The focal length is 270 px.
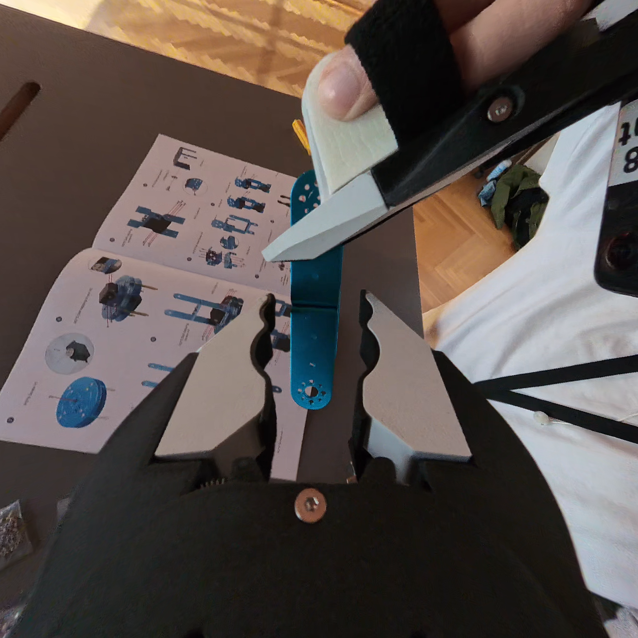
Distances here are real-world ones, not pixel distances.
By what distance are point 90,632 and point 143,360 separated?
28.8cm

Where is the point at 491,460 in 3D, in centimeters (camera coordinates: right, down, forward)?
(3.9, 3.2, 6.1)

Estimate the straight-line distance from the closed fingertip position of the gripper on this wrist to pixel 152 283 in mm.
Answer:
245

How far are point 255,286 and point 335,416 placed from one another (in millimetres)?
190

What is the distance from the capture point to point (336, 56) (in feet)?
0.29

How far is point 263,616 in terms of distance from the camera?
0.126 ft

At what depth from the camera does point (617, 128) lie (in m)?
0.11

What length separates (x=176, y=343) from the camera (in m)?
0.29

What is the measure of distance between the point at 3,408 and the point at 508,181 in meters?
3.13

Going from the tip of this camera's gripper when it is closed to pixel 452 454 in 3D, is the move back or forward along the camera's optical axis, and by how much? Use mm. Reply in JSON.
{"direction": "back", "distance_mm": 91}

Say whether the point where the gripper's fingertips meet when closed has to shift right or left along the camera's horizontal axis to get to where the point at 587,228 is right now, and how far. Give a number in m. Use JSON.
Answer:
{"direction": "right", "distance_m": 0.262}

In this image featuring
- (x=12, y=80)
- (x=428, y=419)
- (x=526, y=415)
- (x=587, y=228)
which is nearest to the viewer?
(x=428, y=419)

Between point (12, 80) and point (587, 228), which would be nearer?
point (587, 228)

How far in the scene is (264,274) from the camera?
35.7cm

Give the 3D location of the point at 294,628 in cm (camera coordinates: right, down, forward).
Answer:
(-0.3, 4.3, 3.8)

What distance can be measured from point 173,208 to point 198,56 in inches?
112.99

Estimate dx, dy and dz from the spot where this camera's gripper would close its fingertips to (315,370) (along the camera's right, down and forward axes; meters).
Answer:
(-0.001, 0.044, 0.002)

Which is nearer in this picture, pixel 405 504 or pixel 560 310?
pixel 405 504

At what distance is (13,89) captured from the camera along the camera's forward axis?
14.49 inches

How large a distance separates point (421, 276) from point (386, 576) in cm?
208.6

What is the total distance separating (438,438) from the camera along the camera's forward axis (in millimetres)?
65

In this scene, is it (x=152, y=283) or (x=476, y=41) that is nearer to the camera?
(x=476, y=41)

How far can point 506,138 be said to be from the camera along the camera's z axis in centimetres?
7.4

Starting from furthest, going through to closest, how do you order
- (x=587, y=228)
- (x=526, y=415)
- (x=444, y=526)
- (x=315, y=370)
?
1. (x=526, y=415)
2. (x=587, y=228)
3. (x=315, y=370)
4. (x=444, y=526)

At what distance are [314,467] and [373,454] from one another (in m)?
0.25

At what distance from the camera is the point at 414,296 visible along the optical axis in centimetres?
40.7

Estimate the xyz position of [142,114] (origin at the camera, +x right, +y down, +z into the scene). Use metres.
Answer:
(-0.268, -0.309, 0.405)
